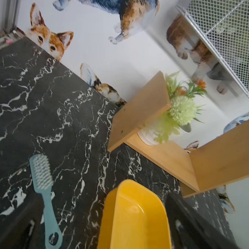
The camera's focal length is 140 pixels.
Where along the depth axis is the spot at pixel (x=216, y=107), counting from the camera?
Approximately 24.1 in.
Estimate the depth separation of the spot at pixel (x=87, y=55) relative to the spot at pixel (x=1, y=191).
Looks like 10.7 in.
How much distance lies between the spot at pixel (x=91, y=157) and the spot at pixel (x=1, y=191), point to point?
It comes to 7.9 in.
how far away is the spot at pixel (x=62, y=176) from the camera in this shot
Estimated at 11.6 in.
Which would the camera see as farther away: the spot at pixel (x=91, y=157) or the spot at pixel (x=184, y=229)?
The spot at pixel (x=91, y=157) is further.
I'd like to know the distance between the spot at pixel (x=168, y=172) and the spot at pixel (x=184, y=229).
Best guess: 16.1 in.
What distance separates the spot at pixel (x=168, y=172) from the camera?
It's 18.4 in away.
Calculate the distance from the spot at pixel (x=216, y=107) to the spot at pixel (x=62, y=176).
My estimate is 24.2 in.
